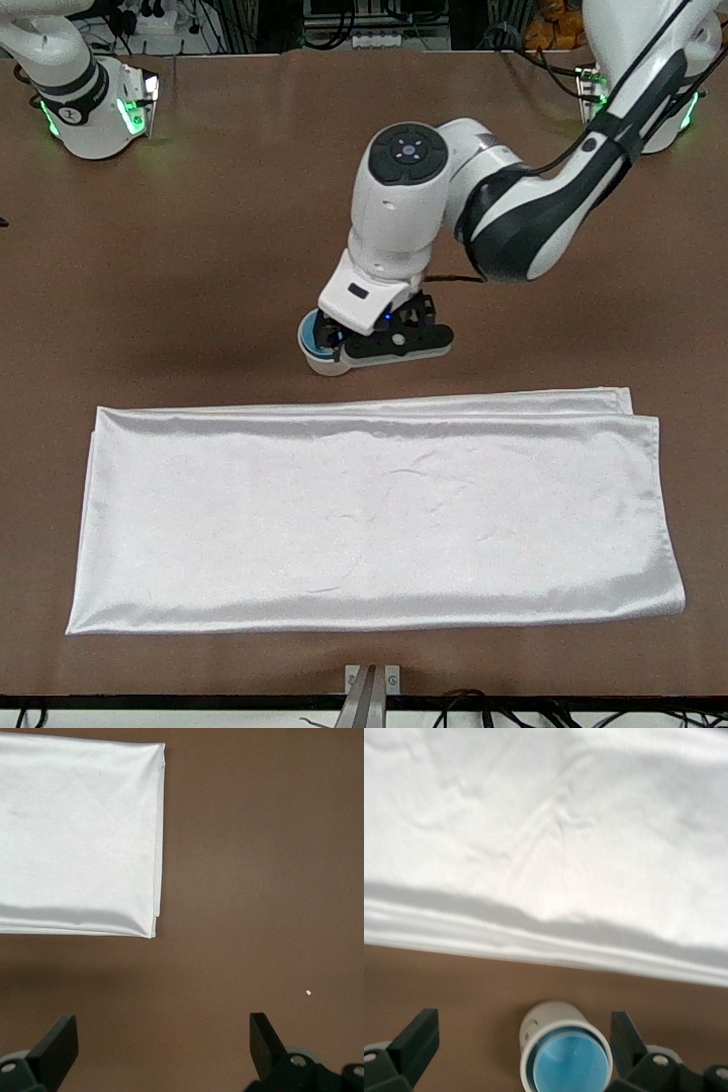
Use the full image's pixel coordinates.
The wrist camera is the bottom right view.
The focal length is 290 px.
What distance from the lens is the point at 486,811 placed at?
364 millimetres

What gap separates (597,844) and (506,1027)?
0.856ft

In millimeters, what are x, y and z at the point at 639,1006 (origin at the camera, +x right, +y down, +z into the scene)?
(125, 129, 390)

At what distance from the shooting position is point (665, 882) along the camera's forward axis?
39.6cm

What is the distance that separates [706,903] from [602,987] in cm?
18.5

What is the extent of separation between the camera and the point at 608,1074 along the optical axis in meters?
0.289

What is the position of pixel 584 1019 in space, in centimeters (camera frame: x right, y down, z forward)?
(4.3, 12.5, 33.2)

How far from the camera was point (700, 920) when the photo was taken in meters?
0.402

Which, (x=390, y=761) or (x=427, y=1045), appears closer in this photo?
(x=427, y=1045)

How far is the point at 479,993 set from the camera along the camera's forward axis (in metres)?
0.362

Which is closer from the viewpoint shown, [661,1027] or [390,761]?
[390,761]

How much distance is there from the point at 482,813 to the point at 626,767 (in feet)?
0.656

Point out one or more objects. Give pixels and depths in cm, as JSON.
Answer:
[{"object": "small bright-blue cup", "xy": [571, 1067], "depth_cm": 29.0}, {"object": "white cylindrical mug", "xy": [552, 1020], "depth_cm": 31.2}]

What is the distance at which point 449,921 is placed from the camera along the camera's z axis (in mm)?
352

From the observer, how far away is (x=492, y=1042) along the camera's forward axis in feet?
1.192

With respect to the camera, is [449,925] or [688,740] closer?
[449,925]

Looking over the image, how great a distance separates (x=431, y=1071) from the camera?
1.157 ft

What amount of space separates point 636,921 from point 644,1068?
0.302m
